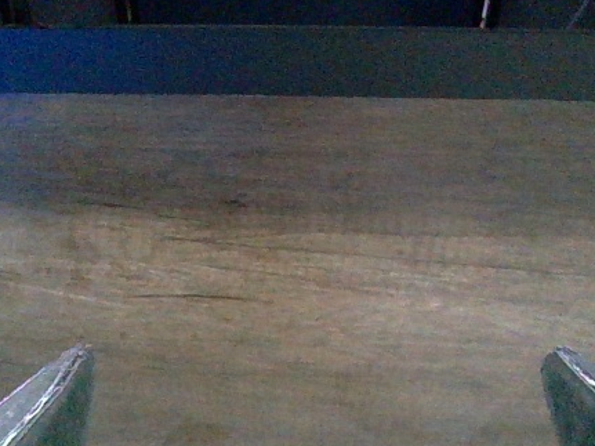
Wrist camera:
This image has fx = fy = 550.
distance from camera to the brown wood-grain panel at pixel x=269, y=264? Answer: 0.273 meters
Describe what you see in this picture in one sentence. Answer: A brown wood-grain surface with darker streaks lies empty beneath two gripper fingertips at the bottom corners, with a dark band running across the top.
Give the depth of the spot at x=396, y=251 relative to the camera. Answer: 0.269 meters
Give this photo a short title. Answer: Bare wood-grain surface
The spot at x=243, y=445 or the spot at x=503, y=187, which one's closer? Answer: the spot at x=503, y=187
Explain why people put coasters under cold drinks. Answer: Coasters catch the water that condenses on the glass, so it doesn't leave marks on the furniture.
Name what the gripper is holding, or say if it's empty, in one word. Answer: Nothing
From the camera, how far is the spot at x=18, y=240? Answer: 0.270 meters
